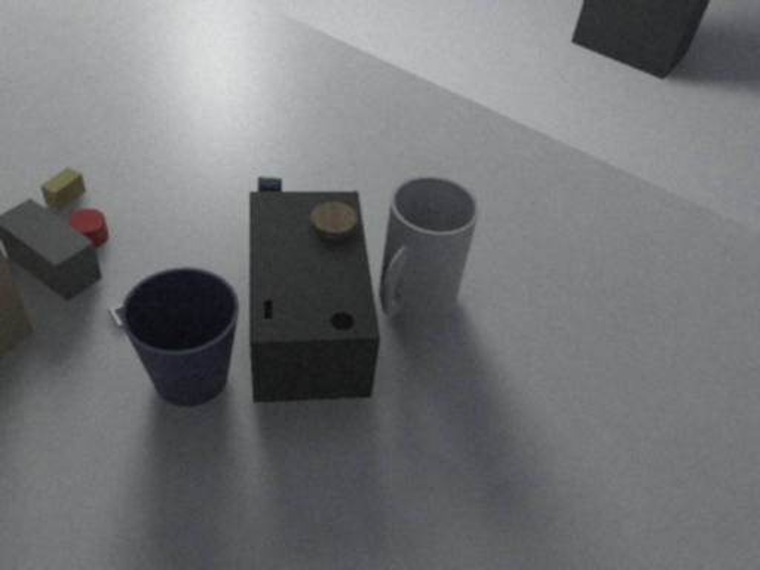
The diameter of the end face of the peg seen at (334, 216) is 4.0 cm.
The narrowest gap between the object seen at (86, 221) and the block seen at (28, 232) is 1.1 cm.
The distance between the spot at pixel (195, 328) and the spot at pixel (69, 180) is 23.9 cm.
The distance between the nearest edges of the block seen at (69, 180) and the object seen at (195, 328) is 21.6 cm.
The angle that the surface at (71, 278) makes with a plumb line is 0 deg.
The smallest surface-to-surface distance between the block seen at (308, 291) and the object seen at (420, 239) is 1.0 cm.
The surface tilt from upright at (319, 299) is 90 deg.
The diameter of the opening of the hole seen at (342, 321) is 1.9 cm.
